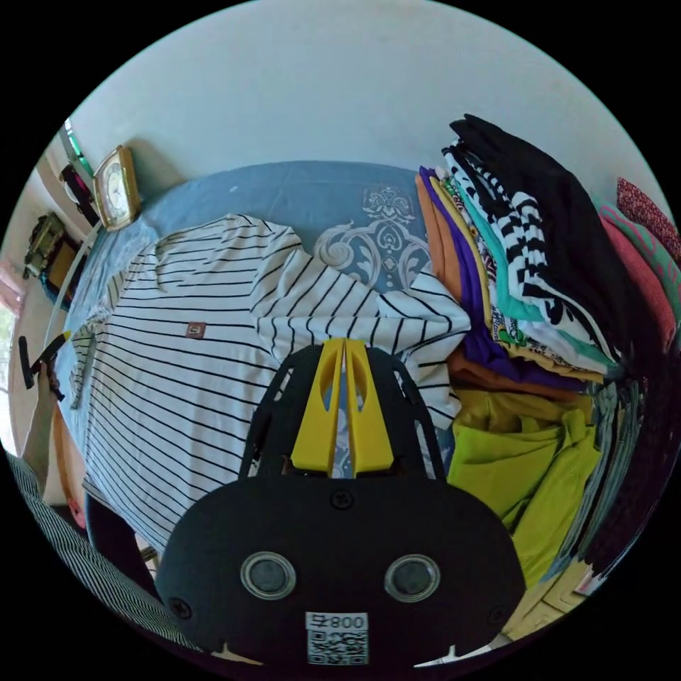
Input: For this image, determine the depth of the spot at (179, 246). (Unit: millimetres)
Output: 433 millimetres
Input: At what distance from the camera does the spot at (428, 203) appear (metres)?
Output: 0.385 metres
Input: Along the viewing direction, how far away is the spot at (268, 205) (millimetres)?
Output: 458 millimetres
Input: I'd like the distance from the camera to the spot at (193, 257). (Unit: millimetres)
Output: 421 millimetres
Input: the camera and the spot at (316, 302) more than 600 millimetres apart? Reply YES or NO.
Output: NO
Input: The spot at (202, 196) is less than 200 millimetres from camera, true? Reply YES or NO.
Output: NO
